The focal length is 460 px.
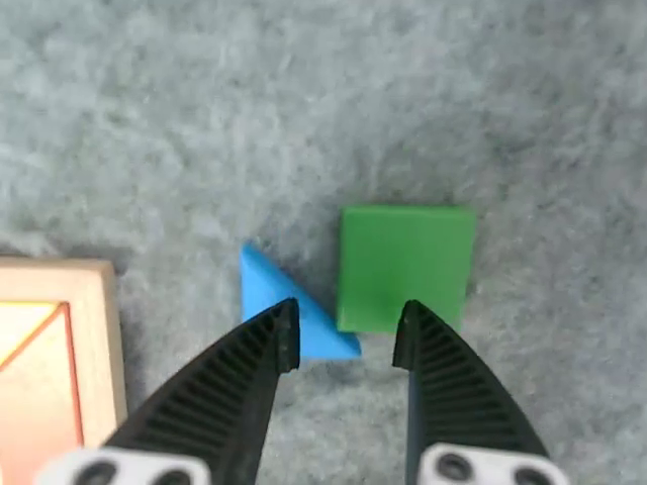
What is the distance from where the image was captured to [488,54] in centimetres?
12.3

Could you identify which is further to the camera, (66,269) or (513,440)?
(66,269)

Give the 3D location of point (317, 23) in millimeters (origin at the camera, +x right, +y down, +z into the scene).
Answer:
(0, -56, 120)

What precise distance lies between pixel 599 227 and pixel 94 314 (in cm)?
15.0

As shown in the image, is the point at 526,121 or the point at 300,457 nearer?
the point at 526,121

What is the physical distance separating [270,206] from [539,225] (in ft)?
0.261

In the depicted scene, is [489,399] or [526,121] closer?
[489,399]

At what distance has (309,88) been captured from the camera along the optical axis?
0.124 meters

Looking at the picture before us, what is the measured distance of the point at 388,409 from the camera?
152mm

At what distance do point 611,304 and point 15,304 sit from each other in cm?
17.8

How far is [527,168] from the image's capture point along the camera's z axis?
132mm

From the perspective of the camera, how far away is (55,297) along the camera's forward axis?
13.1 centimetres

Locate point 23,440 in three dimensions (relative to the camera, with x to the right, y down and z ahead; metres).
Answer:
(-0.090, 0.062, 0.140)

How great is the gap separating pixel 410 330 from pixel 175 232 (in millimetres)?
72

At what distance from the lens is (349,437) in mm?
154

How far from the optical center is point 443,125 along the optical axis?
0.128 metres

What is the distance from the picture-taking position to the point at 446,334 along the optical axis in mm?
110

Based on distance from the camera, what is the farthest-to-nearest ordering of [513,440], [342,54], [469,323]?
[469,323] → [342,54] → [513,440]

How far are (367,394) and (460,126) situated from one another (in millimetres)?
88

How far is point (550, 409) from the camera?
154 millimetres

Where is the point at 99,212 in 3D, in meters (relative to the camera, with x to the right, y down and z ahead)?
(-0.063, -0.007, 0.132)

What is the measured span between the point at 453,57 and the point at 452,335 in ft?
0.240

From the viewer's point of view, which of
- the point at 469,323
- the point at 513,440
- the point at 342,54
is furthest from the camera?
the point at 469,323
